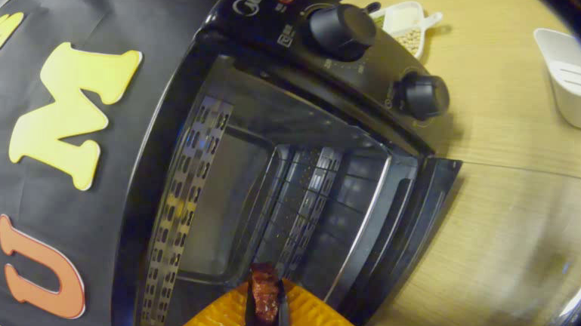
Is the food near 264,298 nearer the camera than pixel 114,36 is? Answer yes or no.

Yes

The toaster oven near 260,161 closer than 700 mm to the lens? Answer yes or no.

Yes

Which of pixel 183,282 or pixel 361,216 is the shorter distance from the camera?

pixel 361,216

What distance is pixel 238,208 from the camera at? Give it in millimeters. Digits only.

317

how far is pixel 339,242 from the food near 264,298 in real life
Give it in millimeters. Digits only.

89

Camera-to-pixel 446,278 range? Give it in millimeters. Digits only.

125

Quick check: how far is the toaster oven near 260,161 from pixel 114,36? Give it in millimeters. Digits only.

516

